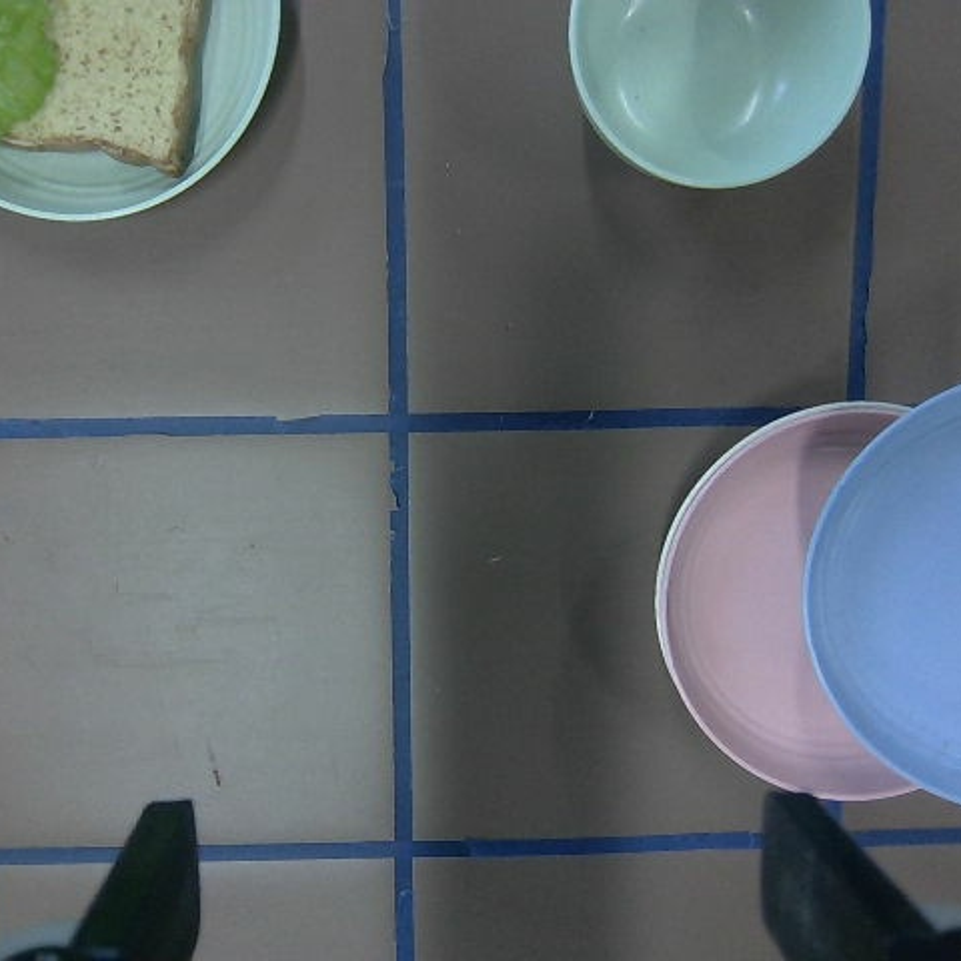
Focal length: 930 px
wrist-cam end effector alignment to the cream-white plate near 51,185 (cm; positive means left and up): [19, 17]
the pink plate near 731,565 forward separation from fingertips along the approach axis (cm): 33
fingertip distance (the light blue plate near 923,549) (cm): 41
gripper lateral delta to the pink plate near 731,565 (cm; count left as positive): -16
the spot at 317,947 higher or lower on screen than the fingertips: lower
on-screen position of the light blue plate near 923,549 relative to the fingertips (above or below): above
